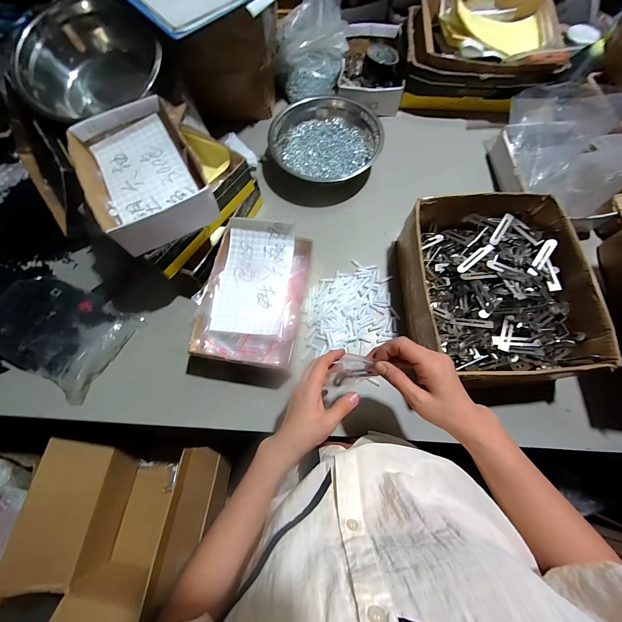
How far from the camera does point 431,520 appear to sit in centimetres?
25.1

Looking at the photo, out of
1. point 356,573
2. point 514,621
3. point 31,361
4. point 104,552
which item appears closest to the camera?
point 514,621

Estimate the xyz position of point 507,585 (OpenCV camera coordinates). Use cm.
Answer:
(12.8, 17.9, 18.7)

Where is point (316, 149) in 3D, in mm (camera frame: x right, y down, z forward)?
(12, -380, 676)

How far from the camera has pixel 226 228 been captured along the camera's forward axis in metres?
0.546

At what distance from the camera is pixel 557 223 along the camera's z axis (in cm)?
49.2

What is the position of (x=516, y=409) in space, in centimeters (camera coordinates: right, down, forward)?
(38.5, 18.6, 53.9)

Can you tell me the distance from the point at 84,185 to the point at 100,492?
61.6cm

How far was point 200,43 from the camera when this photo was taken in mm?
588

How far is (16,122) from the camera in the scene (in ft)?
1.829

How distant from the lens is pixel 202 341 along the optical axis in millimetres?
507

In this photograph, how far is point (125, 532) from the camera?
2.243ft

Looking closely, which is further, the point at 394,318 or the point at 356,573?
the point at 394,318

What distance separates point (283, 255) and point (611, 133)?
2.055 feet

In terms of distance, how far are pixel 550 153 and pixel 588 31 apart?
0.282 meters

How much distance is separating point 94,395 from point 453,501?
596mm

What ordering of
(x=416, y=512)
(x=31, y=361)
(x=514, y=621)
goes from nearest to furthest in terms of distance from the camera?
1. (x=514, y=621)
2. (x=416, y=512)
3. (x=31, y=361)

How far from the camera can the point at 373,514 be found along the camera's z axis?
0.927 ft

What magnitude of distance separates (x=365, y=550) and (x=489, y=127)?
0.865 meters

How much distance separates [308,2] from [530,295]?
30.88 inches

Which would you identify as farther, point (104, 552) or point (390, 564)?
point (104, 552)

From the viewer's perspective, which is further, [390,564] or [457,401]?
[457,401]

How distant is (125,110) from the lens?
46.3 cm
